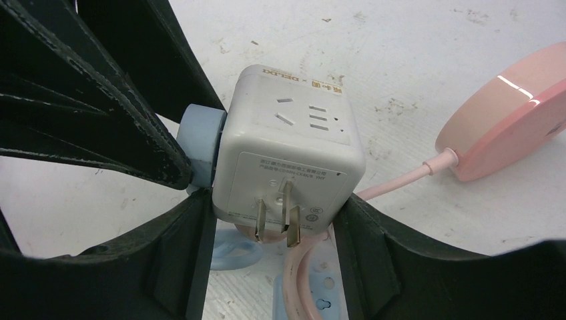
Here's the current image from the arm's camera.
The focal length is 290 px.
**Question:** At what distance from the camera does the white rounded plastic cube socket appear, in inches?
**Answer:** 4.1 inches

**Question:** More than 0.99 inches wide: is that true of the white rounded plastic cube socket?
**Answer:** Yes

